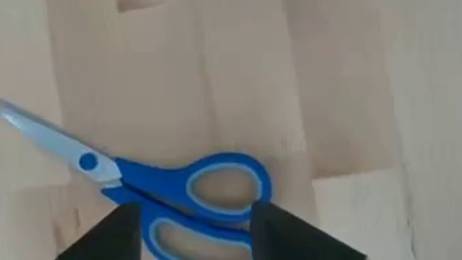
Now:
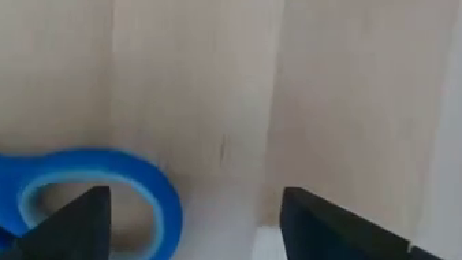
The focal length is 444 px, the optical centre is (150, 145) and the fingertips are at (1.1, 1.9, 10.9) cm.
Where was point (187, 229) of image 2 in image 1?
[275, 187]
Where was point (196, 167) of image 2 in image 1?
[271, 152]
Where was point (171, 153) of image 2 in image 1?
[257, 148]
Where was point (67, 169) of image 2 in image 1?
[206, 166]
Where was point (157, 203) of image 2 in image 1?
[255, 173]
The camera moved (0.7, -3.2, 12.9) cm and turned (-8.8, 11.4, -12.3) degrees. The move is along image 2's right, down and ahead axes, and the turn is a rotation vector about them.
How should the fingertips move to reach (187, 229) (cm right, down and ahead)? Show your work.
Match in image 1: (275, 187)
Lens distortion: small
With the camera's turn undone = (275, 187) rotated by (8.8, -11.4, 12.3) degrees = (180, 134)
Shift in y = 134 - 229 = -95 px
Pixels from centre = 134 - 145 = -11 px
Depth = (focal length × move down - pixels from centre × move ahead) / shift = (444 × (-3.2) - (-11) × 12.9) / (-95) = (-1420.8 - (-141.9)) / (-95) = -1278.9 / (-95) = 13.5 cm
Right of the camera = (x - centre x) × depth / focal length = (187 - 150) × 13.5 / 444 = 1.1 cm
Down from the camera = (y - centre y) × depth / focal length = (229 - 145) × 13.5 / 444 = 2.6 cm
From the fingertips = (right, down, depth) - fingertips = (1.1, 2.6, 13.5) - (1.1, 1.9, 10.9) = (0.0, 0.7, 2.6) cm
Between the fingers? no
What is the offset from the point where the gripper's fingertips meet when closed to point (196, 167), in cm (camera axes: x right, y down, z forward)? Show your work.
Match in image 1: (271, 152)
Lens distortion: small
With the camera's turn undone = (271, 152) rotated by (8.8, -11.4, 12.3) degrees = (184, 100)
Shift in y = 100 - 167 = -67 px
Pixels from centre = 100 - 145 = -45 px
Depth = (focal length × move down - pixels from centre × move ahead) / shift = (444 × (-3.2) - (-45) × 12.9) / (-67) = (-1420.8 - (-580.5)) / (-67) = -840.3 / (-67) = 12.5 cm
Right of the camera = (x - centre x) × depth / focal length = (196 - 150) × 12.5 / 444 = 1.3 cm
Down from the camera = (y - centre y) × depth / focal length = (167 - 145) × 12.5 / 444 = 0.6 cm
From the fingertips = (right, down, depth) - fingertips = (1.3, 0.6, 12.5) - (1.1, 1.9, 10.9) = (0.2, -1.3, 1.6) cm
Between the fingers? no
